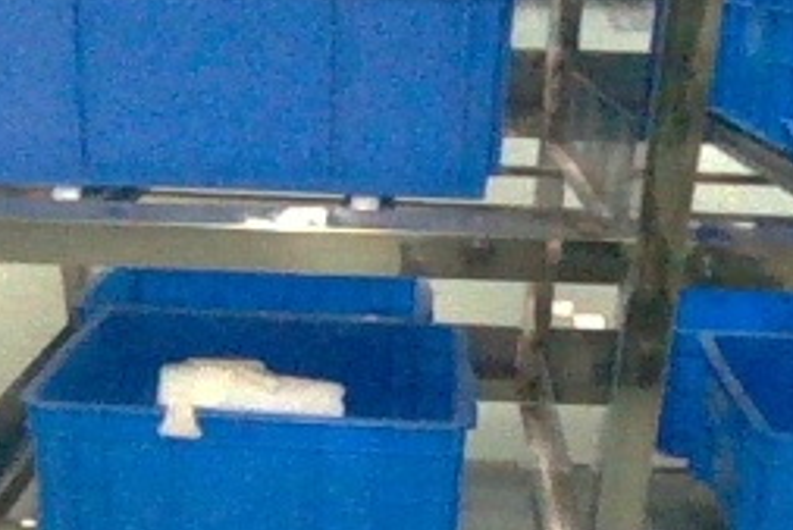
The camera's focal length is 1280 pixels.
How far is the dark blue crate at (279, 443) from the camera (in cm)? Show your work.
True size ≈ 40.0 cm
Edges: (34, 431), (462, 453)
Size in pixels = √((462 - 34)² + (453 - 431)²) = 429 px
Distance = focal length × true size / size in pixels = 1280 × 40.0 / 429 = 119.3 cm
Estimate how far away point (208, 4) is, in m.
0.92
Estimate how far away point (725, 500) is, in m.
1.30
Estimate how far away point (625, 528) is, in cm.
105.3
